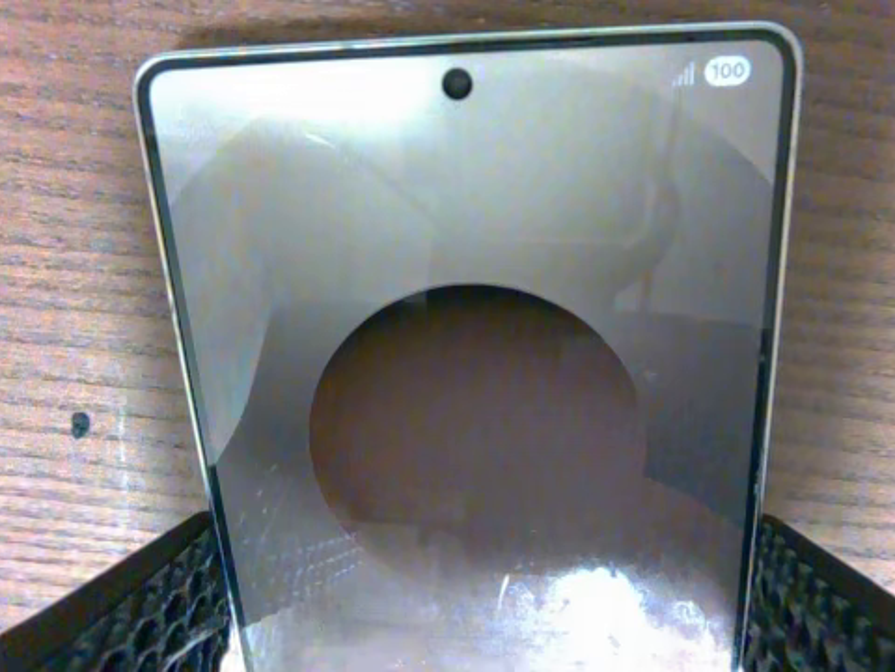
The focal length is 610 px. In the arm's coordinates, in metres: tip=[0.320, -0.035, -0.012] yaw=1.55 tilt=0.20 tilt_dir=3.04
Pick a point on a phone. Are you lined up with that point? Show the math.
Phone: pixel (470, 213)
Going straight down, the gripper lands at: (483, 551)
Offset right in the image ≈ -0.002 m
Offset up in the image ≈ 0.053 m
Image right, in the arm's axes = (cos(yaw), sin(yaw)) = (cos(1.55), sin(1.55)) = (0.021, 1.000)
Image up, in the arm's axes = (-sin(yaw), cos(yaw)) = (-1.000, 0.021)
Move = offset right × image right + offset up × image up = -0.002 × (0.021, 1.000) + 0.053 × (-1.000, 0.021) = (-0.053, -0.001) m
New position = tip + move = (0.320, -0.035) + (-0.053, -0.001) = (0.267, -0.036) m
Distance to move = √((-0.053)² + (-0.001)²) = 0.053 m
Lined up (within 0.02 m)? 0.053 ≥ 0.02, so no
